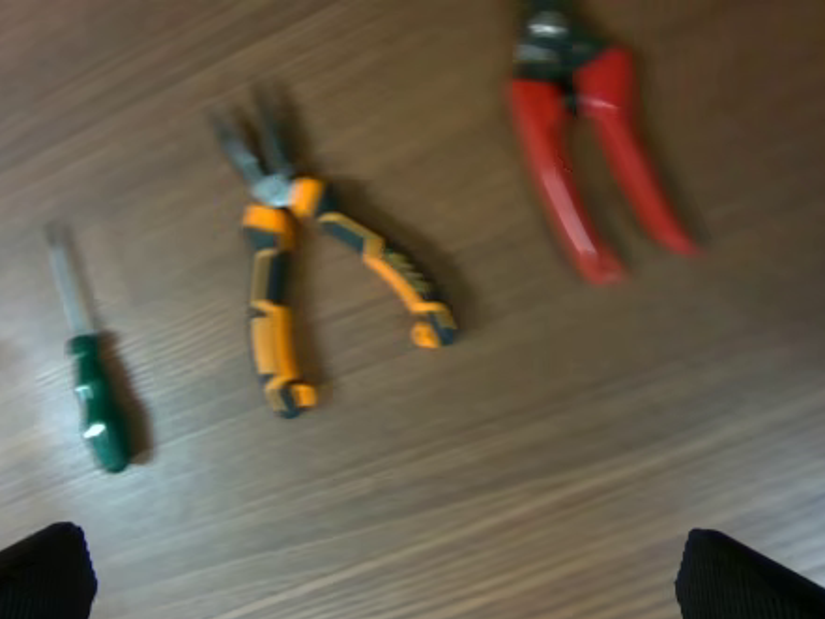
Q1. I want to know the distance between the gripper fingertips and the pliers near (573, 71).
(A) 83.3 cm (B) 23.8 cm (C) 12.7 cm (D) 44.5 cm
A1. B

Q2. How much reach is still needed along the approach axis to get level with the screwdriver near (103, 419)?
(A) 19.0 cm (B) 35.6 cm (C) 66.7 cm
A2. A

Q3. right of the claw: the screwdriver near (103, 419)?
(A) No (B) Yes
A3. A

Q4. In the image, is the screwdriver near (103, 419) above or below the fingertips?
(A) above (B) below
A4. A

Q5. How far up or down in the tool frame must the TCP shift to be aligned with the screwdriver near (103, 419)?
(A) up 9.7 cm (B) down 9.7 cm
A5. B

